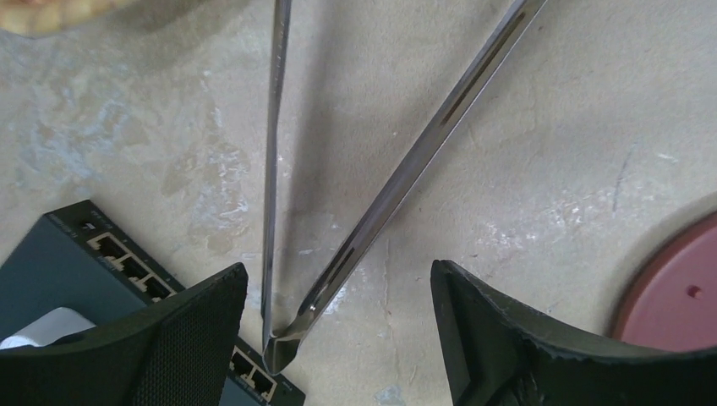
Question: Out of pixel <547, 359> and pixel <235, 64>, which one is the farther away?
Answer: pixel <235, 64>

Question: What's the spatial distance between pixel <232, 86> and pixel <286, 42>, in cm?
Answer: 3.1 cm

Question: What's the z-distance of pixel <172, 70> from the camera, in cm?
Answer: 16.3 cm

Question: Check: pixel <286, 42> nearer than 28 cm to camera? True or false?
Answer: true

Question: For this image, determine the depth of pixel <232, 86>. Answer in cm.
Answer: 16.3 cm

Question: What distance is pixel <651, 275> from the camera at, in cm?
Answer: 16.5 cm

